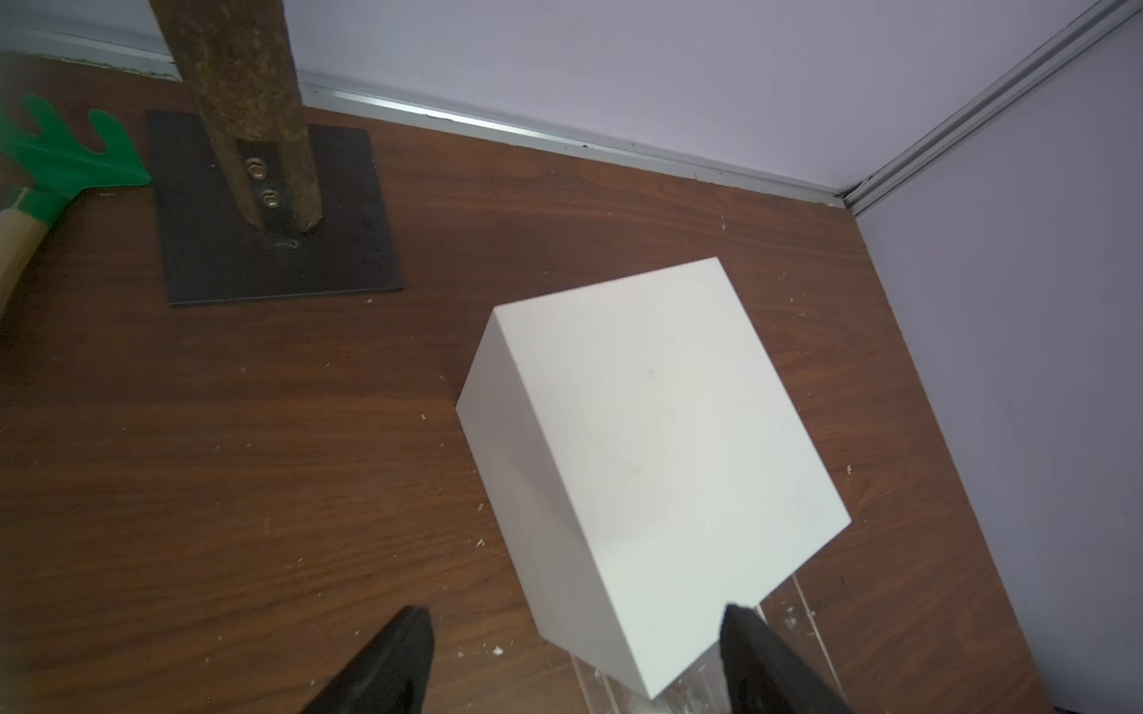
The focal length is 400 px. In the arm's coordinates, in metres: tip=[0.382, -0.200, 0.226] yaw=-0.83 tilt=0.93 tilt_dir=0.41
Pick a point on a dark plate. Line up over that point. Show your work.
Dark plate: at (272, 209)
Spot straight below the gripper: (448, 577)
Offset right in the picture ≈ -0.145 m
Offset up in the picture ≈ 0.212 m
Picture right, in the arm's axes = (cos(yaw), sin(yaw)) = (cos(-0.83), sin(-0.83)) = (0.675, -0.738)
Picture up, in the arm's axes = (-sin(yaw), cos(yaw)) = (0.738, 0.675)
Move = offset right · picture right + offset up · picture up = -0.145 · (0.675, -0.738) + 0.212 · (0.738, 0.675) = (0.059, 0.250) m
Goal = tip + move = (0.382, -0.200) + (0.059, 0.250) = (0.441, 0.050) m
Length of the move = √(0.059² + 0.250²) = 0.257 m
Lined up to begin with (within 0.02 m)? 0.257 ≥ 0.02, so no
